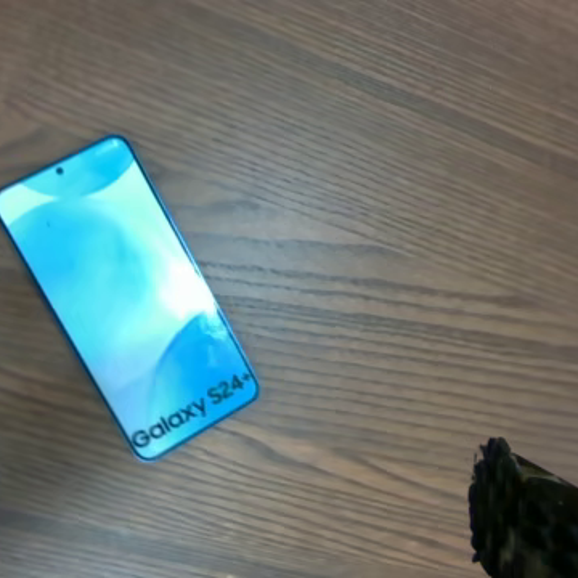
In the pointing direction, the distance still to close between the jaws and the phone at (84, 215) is 18.5 centimetres.
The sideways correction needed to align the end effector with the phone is 7.6 centimetres left.
